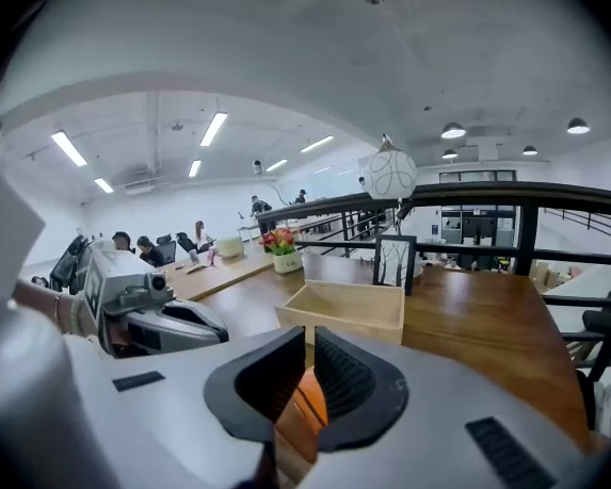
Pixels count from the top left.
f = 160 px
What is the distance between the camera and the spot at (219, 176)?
509.5 cm

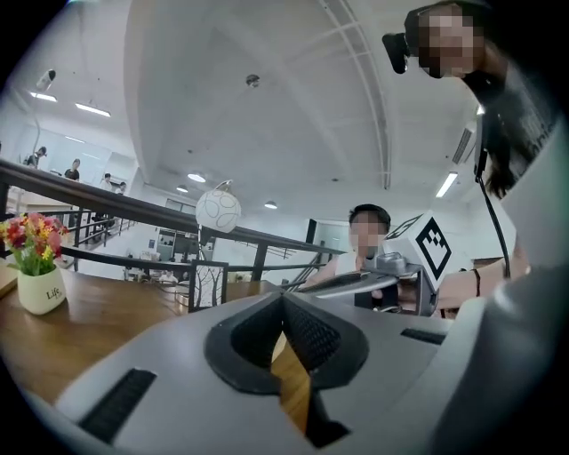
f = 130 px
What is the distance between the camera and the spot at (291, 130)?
267.9 cm

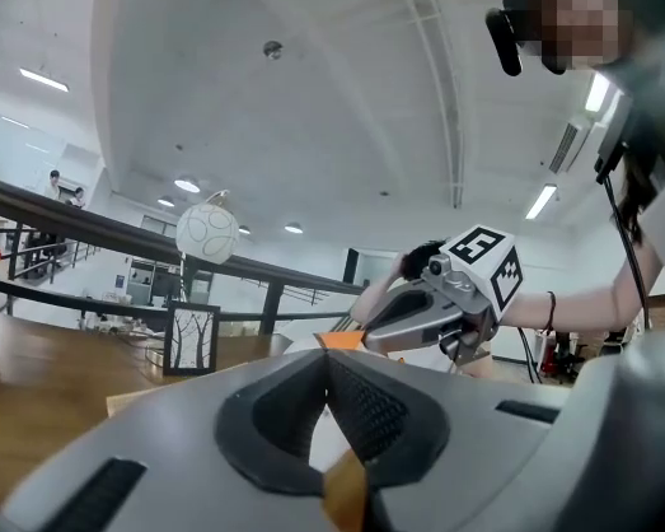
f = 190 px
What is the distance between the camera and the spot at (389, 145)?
288.3 cm

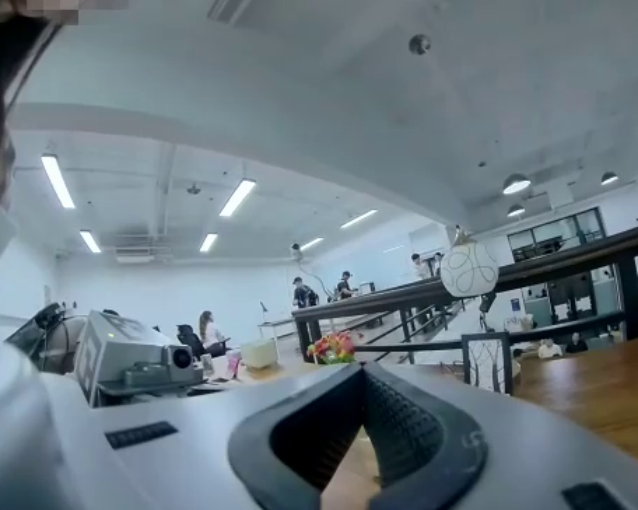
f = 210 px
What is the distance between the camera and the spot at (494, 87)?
189.2 cm

